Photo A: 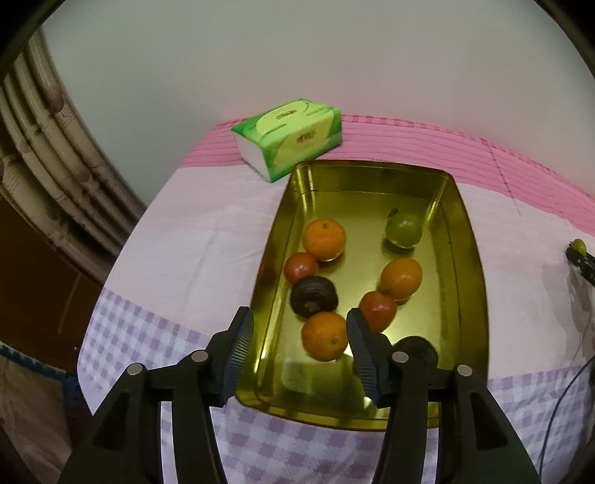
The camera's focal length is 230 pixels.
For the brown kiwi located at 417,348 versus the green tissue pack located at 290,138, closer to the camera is the brown kiwi.
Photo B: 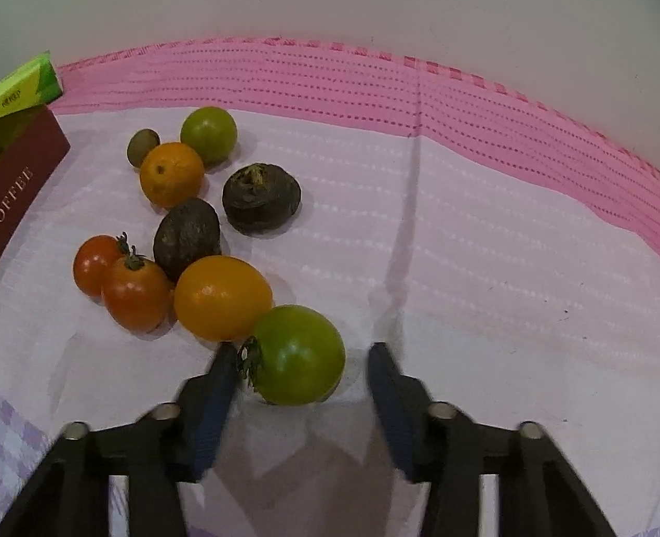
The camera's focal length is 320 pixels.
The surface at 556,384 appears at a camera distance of 125 mm.
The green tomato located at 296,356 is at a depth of 100 mm.
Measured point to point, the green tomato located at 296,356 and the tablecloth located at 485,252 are 119 mm apart.
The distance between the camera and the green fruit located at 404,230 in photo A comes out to 191 mm.
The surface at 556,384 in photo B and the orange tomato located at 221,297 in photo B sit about 162 mm from each other.
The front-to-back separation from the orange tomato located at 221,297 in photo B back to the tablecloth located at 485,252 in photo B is 52 mm.
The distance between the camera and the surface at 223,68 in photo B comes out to 251 mm.
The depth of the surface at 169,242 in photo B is 127 mm.
